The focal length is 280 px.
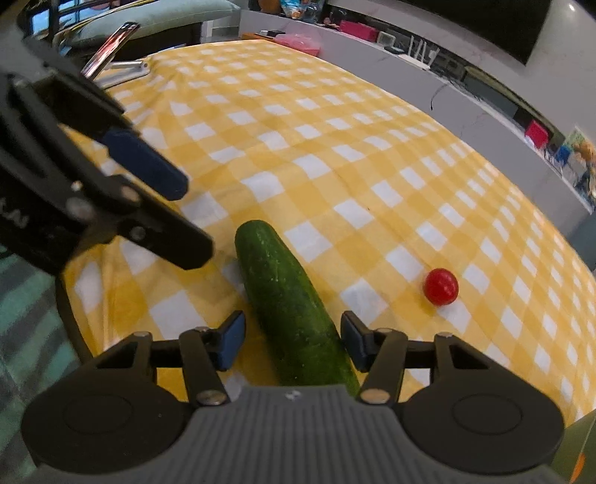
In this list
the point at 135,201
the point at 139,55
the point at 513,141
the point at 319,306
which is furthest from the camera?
the point at 513,141

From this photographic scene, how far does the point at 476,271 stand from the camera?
23.7 centimetres

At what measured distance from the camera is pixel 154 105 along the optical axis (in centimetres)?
28.3

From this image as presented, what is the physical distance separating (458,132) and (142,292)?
174.0cm

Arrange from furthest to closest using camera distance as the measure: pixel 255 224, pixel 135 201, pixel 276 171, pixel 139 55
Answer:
pixel 139 55
pixel 276 171
pixel 255 224
pixel 135 201

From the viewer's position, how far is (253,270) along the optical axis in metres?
0.164

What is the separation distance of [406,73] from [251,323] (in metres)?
1.769

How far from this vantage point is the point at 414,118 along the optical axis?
16.54 inches

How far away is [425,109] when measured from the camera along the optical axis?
55.04 inches

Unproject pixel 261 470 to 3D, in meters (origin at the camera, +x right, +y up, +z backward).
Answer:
(-0.005, -0.035, -0.035)

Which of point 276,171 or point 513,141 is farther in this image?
point 513,141

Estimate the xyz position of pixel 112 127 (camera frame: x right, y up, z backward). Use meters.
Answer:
(-0.094, 0.064, -0.111)

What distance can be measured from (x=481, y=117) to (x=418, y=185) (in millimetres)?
1423

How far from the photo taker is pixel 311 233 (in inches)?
8.81

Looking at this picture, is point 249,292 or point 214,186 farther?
point 214,186

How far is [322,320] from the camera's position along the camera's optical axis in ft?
0.460

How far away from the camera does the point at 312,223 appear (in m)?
0.230

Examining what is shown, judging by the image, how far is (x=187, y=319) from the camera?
0.163 meters

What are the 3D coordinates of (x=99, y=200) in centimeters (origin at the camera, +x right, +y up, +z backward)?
(-5.6, 1.5, -6.5)

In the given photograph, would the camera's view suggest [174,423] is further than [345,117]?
No

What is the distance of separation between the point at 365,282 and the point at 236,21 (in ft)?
9.913

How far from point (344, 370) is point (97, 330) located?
15.7cm

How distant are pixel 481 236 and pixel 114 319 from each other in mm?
359
